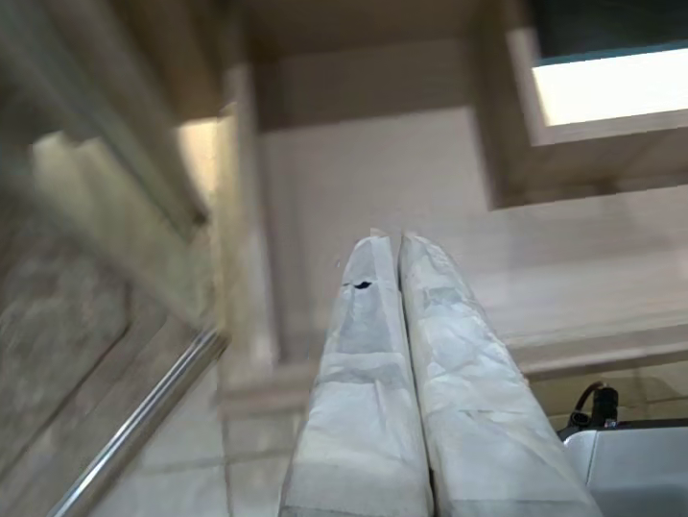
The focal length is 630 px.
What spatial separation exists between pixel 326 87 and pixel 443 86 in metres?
0.13

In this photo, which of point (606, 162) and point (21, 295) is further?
point (21, 295)

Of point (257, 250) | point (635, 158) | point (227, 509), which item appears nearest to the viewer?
point (257, 250)

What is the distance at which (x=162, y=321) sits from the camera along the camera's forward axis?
0.86m

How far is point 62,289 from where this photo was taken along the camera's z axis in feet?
2.90

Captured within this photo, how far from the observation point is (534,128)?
0.56 m

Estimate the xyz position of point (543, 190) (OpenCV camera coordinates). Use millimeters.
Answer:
(214, -72, 671)

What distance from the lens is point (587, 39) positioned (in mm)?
767

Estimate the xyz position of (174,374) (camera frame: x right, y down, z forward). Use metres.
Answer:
(-0.234, 0.159, 0.836)

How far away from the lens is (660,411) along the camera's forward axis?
855 mm

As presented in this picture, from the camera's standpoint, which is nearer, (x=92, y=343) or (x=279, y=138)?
(x=279, y=138)

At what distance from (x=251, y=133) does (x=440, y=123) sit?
23.5cm

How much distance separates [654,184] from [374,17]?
0.35m

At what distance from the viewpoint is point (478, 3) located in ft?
2.16

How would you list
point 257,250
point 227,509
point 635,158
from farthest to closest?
point 227,509, point 635,158, point 257,250

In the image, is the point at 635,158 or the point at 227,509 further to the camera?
the point at 227,509

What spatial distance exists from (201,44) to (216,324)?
38.6 cm

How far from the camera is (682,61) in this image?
0.76m

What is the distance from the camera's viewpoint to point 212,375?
0.86 meters

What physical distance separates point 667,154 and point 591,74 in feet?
0.57

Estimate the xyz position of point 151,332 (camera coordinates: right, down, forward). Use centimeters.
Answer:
(-27.4, 10.5, 86.5)

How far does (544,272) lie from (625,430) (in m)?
0.18

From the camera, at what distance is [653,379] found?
85.7cm
